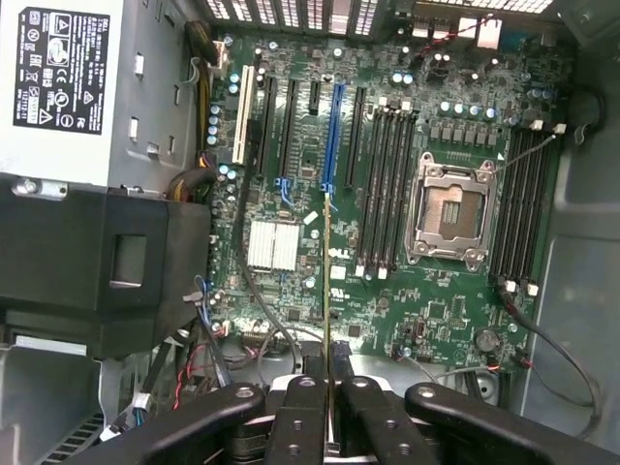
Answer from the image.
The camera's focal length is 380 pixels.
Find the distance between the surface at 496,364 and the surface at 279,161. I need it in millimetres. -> roughly 277 millimetres
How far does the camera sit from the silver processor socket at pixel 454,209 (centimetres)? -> roughly 35.0 centimetres
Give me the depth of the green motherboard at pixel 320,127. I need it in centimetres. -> roughly 35.0 centimetres
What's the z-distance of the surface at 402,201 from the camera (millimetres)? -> roughly 347 millimetres
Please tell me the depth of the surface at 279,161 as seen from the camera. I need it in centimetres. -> roughly 34.9 centimetres
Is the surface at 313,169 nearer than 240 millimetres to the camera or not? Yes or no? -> no
